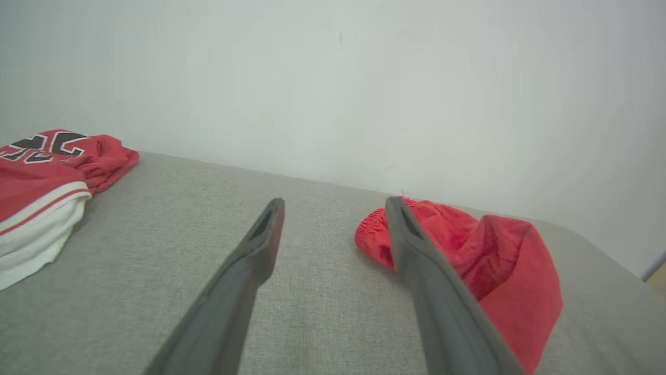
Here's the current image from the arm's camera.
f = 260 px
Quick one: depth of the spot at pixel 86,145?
32 centimeters.

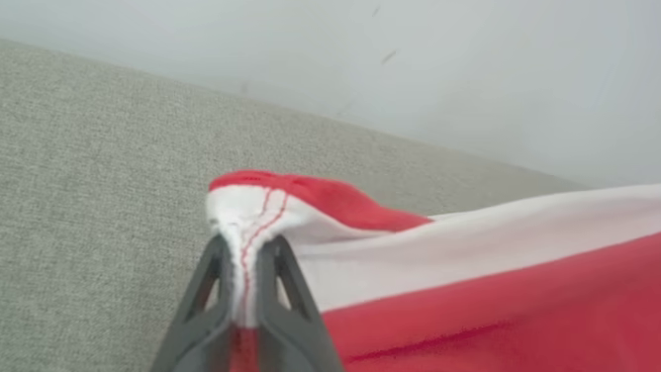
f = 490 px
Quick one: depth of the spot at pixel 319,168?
27 centimeters.

